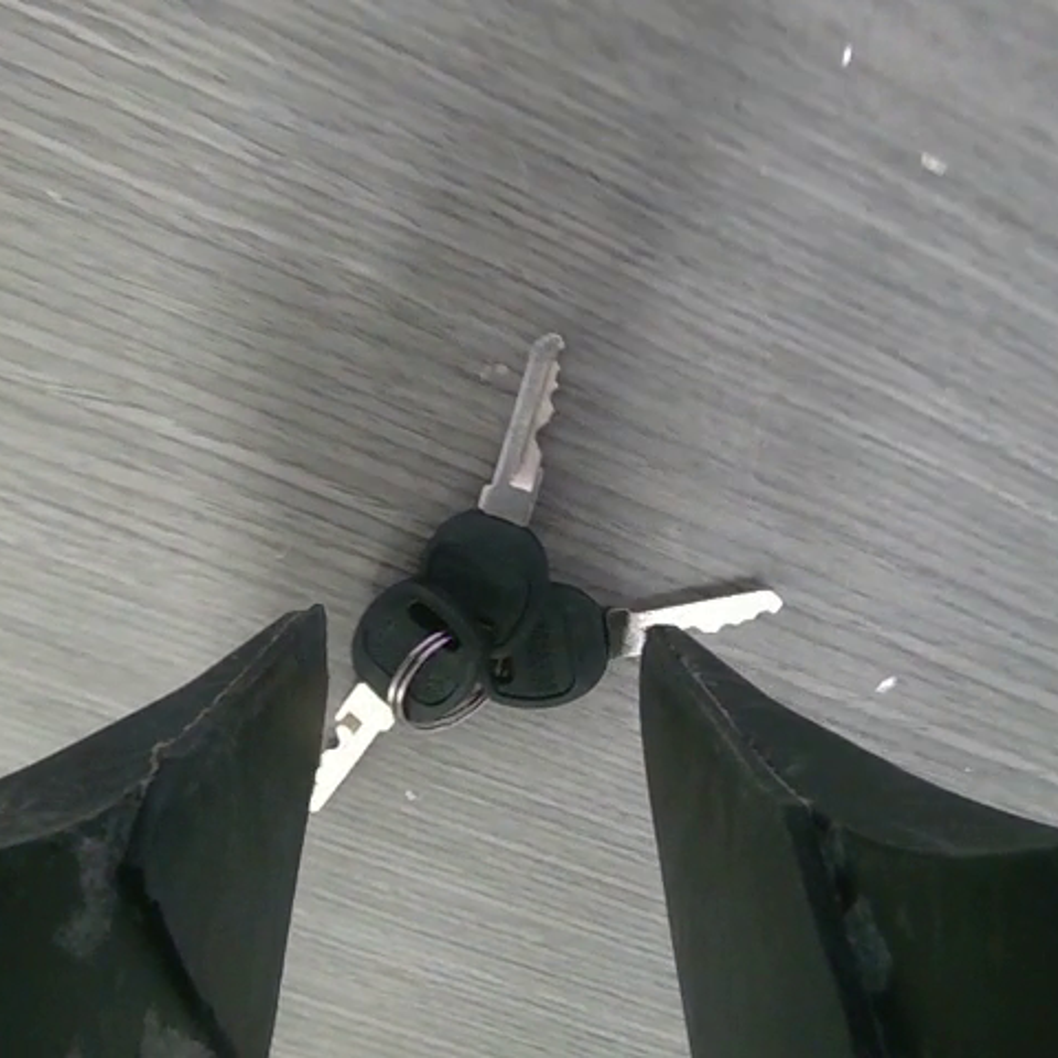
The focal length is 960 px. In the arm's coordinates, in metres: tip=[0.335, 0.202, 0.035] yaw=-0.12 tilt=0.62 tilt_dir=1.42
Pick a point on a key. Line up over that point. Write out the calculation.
Key: at (547, 673)
Going straight down, the gripper lands at: (472, 612)
Offset right in the picture ~ 0.014 m
Offset up in the picture ~ -0.012 m
Picture right, in the arm's axes = (cos(yaw), sin(yaw)) = (cos(-0.12), sin(-0.12)) = (0.993, -0.120)
Picture up, in the arm's axes = (-sin(yaw), cos(yaw)) = (0.120, 0.993)
Move = offset right * picture right + offset up * picture up = 0.014 * (0.993, -0.120) + (-0.012) * (0.120, 0.993) = (0.012, -0.014) m
New position = tip + move = (0.335, 0.202) + (0.012, -0.014) = (0.347, 0.188) m
Length of the move = sqrt(0.012**2 + (-0.014)**2) = 0.018 m
Lined up already (within 0.02 m)? 0.018 < 0.02, so yes
